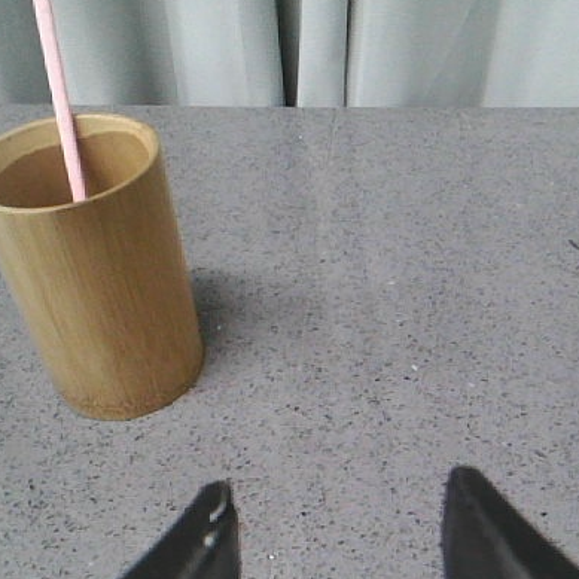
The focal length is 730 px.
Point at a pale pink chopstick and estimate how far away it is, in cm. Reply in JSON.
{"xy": [73, 161], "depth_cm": 33.3}
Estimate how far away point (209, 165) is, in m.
0.56
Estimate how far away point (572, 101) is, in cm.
62.3
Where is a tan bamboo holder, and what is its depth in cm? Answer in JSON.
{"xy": [93, 268], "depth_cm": 30.5}
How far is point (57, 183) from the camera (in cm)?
35.1
